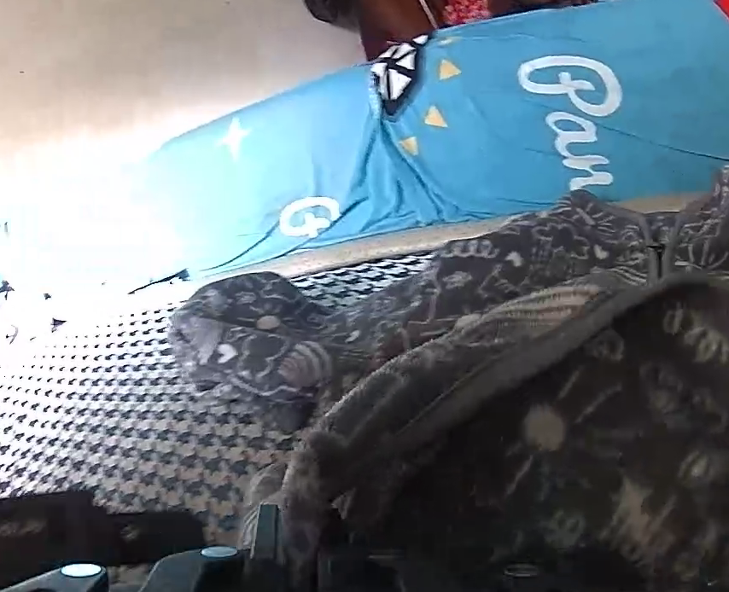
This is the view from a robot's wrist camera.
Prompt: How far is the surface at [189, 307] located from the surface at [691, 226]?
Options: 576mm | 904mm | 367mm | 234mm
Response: 367mm

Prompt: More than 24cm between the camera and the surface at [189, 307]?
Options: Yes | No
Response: Yes

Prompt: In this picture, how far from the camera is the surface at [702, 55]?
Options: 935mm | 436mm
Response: 436mm

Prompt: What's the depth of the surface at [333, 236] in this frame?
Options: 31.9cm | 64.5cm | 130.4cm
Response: 64.5cm

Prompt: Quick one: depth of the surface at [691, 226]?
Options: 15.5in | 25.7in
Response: 15.5in

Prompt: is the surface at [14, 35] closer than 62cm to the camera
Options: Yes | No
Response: No

